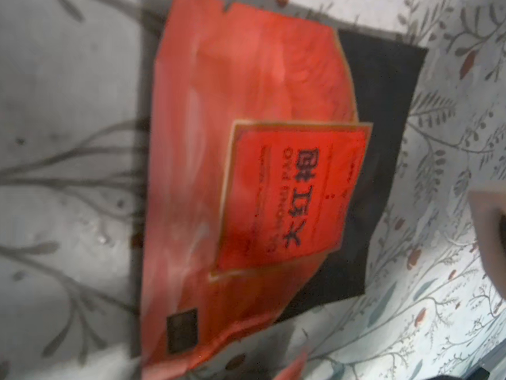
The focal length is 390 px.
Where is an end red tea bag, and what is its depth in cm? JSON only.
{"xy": [282, 98], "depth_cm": 8.8}
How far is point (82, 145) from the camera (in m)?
0.067
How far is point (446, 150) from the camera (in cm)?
15.9
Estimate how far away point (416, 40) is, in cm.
11.7
